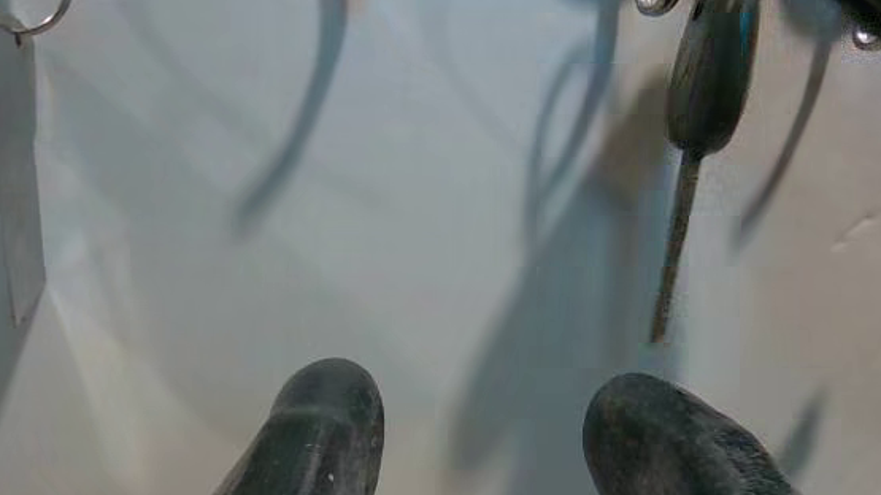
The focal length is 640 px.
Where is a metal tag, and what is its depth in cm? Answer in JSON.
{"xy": [2, 56], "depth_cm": 11.3}
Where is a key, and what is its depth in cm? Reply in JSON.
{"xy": [711, 73], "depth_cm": 12.1}
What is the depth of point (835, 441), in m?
0.191
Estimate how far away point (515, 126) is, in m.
0.140
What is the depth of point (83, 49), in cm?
11.6
